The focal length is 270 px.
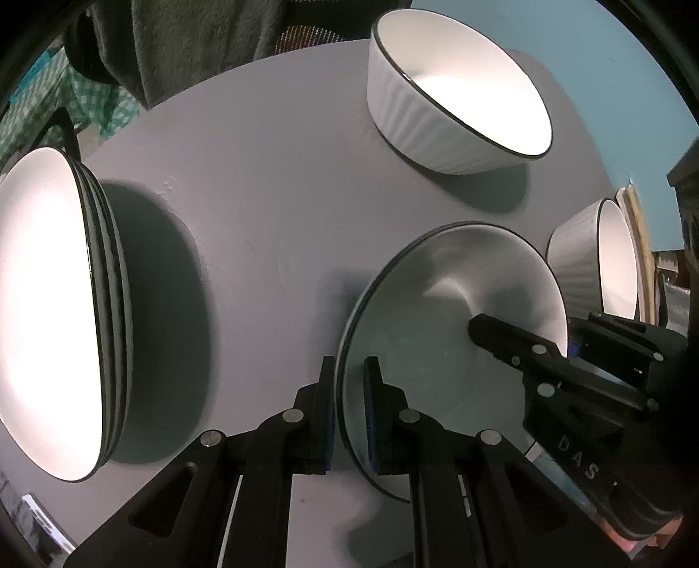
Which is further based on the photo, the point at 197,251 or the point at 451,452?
the point at 197,251

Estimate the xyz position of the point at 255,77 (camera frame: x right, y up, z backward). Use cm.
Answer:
(-5.5, 12.9, -11.5)

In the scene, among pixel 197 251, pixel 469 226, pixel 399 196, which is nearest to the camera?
pixel 469 226

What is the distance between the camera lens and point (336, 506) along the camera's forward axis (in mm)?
125

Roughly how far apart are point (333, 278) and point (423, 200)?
66 millimetres

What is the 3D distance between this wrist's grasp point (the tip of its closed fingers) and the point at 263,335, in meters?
0.043

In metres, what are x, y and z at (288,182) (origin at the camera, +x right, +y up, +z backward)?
(-0.029, 0.054, -0.122)

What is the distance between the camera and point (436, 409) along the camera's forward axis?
0.419 ft

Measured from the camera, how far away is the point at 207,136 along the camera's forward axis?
0.110 metres

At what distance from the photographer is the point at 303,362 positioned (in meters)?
0.123

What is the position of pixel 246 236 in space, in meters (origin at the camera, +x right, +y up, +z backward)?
(-0.047, 0.027, -0.117)

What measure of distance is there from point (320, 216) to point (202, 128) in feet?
0.280

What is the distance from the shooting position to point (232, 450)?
61 millimetres

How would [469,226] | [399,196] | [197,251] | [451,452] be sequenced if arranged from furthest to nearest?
[399,196], [197,251], [469,226], [451,452]

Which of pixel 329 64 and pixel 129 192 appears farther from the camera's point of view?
pixel 329 64

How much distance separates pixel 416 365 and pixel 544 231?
15.2cm

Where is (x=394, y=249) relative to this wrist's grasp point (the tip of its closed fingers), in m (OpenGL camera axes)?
(0.024, 0.057, -0.004)

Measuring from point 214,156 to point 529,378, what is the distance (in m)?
0.174

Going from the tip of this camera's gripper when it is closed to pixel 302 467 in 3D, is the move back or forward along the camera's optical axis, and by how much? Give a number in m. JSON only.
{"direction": "back", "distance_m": 0.069}

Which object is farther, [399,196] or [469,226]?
[399,196]

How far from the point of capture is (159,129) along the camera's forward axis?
102 millimetres

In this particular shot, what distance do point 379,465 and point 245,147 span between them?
0.145 metres

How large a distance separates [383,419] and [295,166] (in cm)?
11.8

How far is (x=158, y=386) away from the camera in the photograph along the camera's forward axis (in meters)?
0.105

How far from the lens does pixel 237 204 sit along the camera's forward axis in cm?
11.6

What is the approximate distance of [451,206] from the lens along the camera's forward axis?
0.470 feet

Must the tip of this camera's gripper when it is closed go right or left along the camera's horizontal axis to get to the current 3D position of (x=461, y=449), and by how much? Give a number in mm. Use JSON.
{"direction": "right", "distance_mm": 32}
